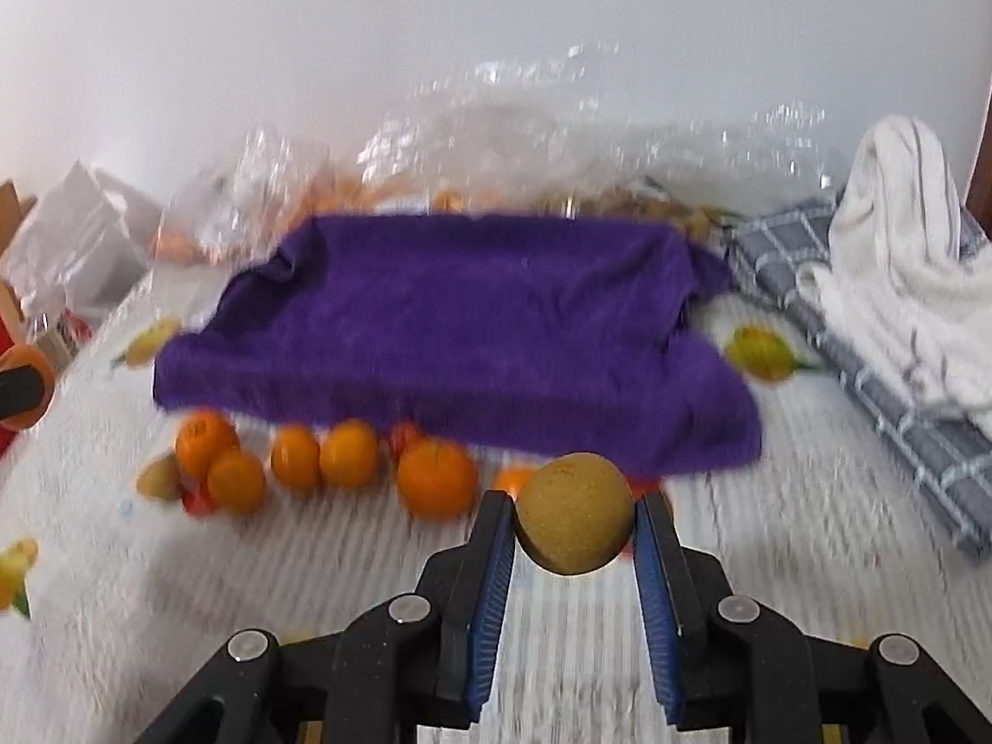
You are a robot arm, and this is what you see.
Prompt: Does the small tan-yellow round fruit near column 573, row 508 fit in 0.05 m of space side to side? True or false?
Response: True.

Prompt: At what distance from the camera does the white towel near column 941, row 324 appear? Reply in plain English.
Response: From the lens, the white towel near column 941, row 324 is about 0.273 m away.

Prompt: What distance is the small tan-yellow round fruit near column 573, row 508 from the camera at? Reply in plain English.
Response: The z-distance from the camera to the small tan-yellow round fruit near column 573, row 508 is 0.109 m.

